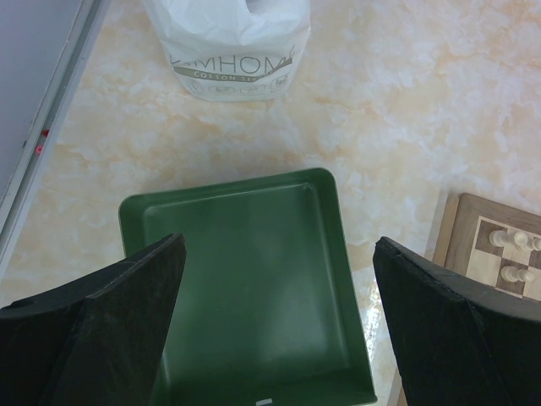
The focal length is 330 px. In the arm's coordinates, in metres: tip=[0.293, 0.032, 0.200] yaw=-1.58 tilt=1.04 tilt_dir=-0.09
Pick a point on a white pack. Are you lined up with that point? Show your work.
White pack: at (233, 50)
Where the gripper would land if lowered straight down: (257, 252)
Gap right in the image ≈ -0.023 m
Gap up in the image ≈ 0.146 m
Image right, in the arm's axes = (cos(yaw), sin(yaw)) = (cos(-1.58), sin(-1.58)) = (-0.009, -1.000)
Image up, in the arm's axes = (-sin(yaw), cos(yaw)) = (1.000, -0.009)
Move = gap right × image right + gap up × image up = -0.023 × (-0.009, -1.000) + 0.146 × (1.000, -0.009) = (0.146, 0.022) m
Target = tip + move = (0.293, 0.032) + (0.146, 0.022) = (0.439, 0.054) m
Length of the move = √(0.146² + 0.022²) = 0.148 m
Lined up (within 0.02 m)? 0.148 ≥ 0.02, so no
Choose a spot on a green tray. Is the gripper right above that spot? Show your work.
Green tray: at (265, 330)
Where the gripper would land if lowered straight down: (257, 252)
Gap right in the image ≈ 0.009 m
Gap up in the image ≈ -0.075 m
Image right, in the arm's axes = (cos(yaw), sin(yaw)) = (cos(-1.58), sin(-1.58)) = (-0.009, -1.000)
Image up, in the arm's axes = (-sin(yaw), cos(yaw)) = (1.000, -0.009)
Move = gap right × image right + gap up × image up = 0.009 × (-0.009, -1.000) + (-0.075) × (1.000, -0.009) = (-0.075, -0.008) m
Target = tip + move = (0.293, 0.032) + (-0.075, -0.008) = (0.218, 0.024) m
Length of the move = √((-0.075)² + (-0.008)²) = 0.075 m
Lined up (within 0.02 m)? 0.075 ≥ 0.02, so no
